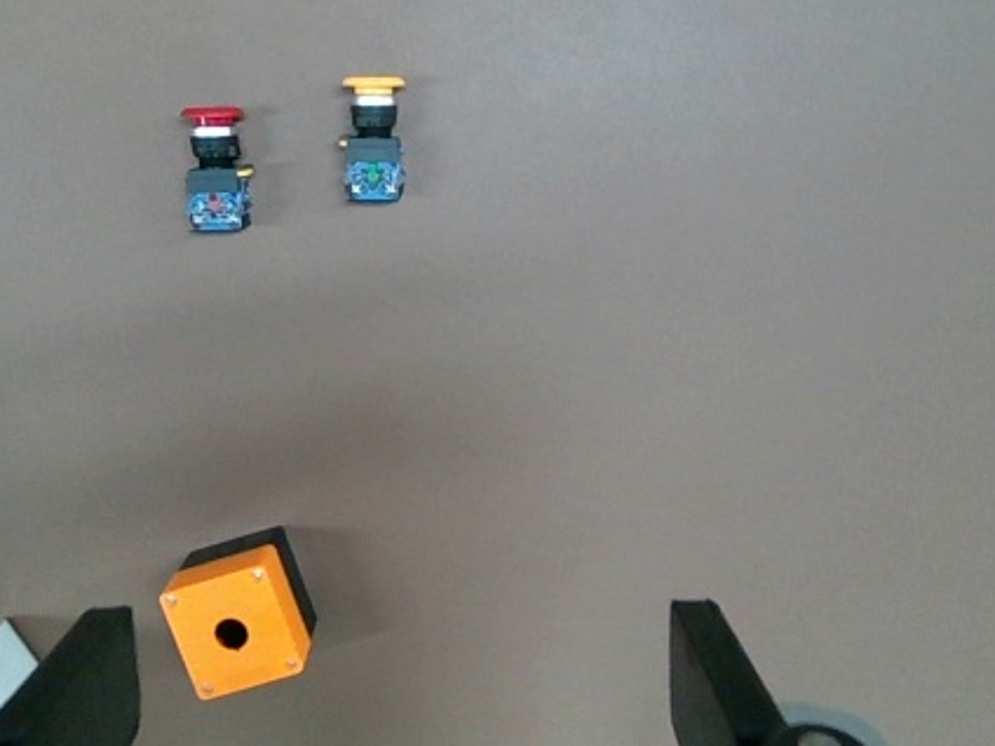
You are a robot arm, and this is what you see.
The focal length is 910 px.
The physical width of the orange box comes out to 8.8 cm.
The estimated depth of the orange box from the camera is 57.2 cm.
